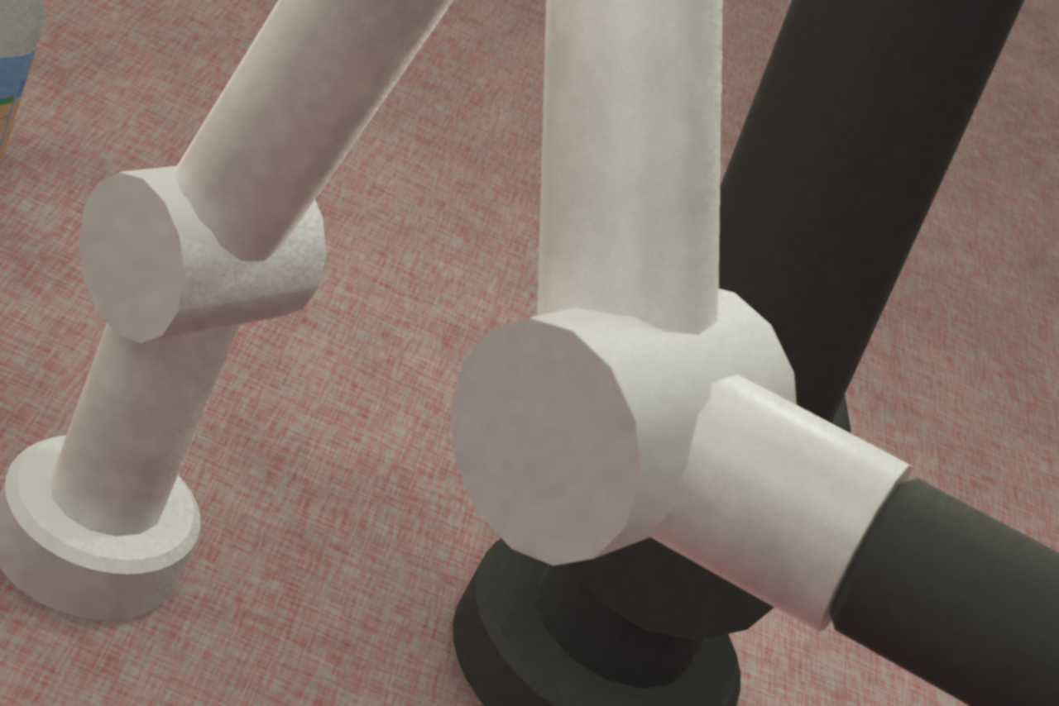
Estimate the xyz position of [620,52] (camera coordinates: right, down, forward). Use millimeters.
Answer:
(23, -77, 467)

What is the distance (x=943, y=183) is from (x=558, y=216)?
1090mm

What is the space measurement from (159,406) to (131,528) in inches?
2.62

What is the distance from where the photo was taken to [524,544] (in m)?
0.461

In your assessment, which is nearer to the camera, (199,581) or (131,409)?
(131,409)

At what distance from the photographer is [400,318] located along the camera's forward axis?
3.325 feet

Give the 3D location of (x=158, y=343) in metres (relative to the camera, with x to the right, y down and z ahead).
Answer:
(-0.139, -0.004, 0.683)

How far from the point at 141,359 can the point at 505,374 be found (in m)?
0.271

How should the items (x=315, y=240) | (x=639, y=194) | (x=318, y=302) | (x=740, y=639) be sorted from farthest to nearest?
(x=318, y=302)
(x=740, y=639)
(x=315, y=240)
(x=639, y=194)

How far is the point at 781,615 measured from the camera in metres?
0.942

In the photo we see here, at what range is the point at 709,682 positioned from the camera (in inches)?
32.26

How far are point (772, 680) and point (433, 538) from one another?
18.1cm

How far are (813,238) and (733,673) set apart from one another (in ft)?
0.802

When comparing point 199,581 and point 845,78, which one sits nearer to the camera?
point 845,78

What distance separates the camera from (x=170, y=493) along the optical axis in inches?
29.46

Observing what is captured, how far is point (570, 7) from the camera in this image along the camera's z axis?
47.6 centimetres

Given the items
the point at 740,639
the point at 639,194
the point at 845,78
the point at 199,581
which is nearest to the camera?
the point at 639,194

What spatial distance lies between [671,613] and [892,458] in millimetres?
308

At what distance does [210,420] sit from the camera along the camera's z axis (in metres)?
0.876

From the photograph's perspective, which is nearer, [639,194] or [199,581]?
[639,194]

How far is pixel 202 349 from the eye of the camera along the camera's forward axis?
68.9cm

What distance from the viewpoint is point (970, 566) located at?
429mm

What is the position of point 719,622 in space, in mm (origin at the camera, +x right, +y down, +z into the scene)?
(77, 109, 740)
